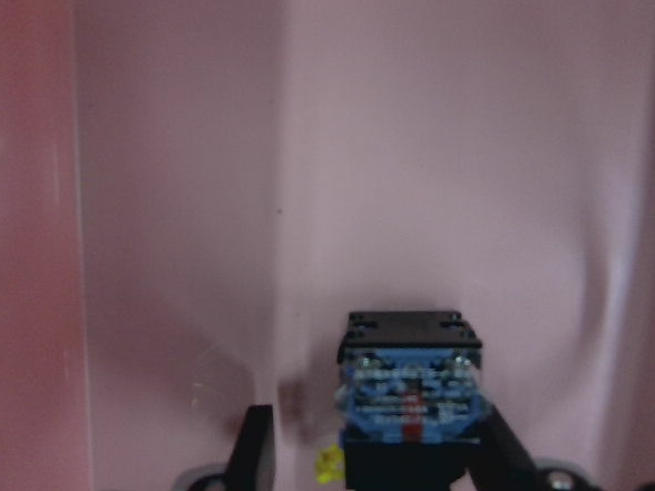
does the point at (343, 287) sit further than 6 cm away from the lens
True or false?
true
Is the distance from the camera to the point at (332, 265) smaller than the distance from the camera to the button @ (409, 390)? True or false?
false
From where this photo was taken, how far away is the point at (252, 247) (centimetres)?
Looks like 14.7 cm.
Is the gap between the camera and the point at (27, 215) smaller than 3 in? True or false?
false
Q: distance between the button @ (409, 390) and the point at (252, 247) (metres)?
About 0.059 m apart.
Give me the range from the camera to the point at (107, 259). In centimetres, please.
14.9 cm or so.
